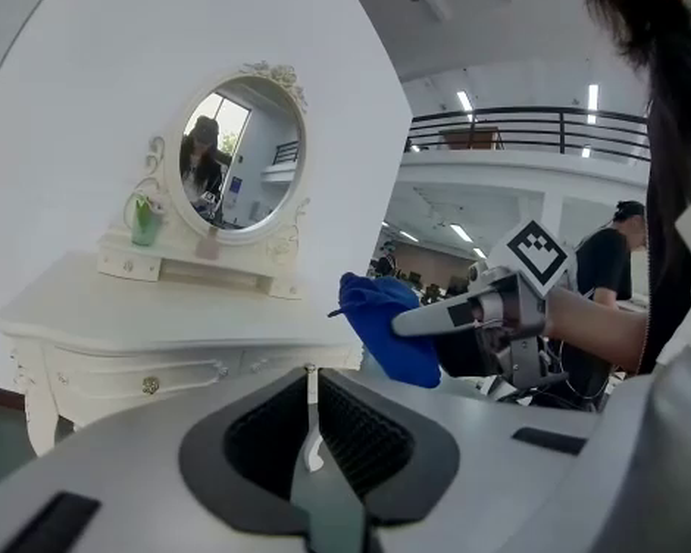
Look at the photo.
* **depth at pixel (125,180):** 42 cm
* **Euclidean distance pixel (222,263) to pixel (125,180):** 39 cm
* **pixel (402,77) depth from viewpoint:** 332 cm
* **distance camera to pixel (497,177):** 242 cm
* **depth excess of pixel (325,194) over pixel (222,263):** 30 cm
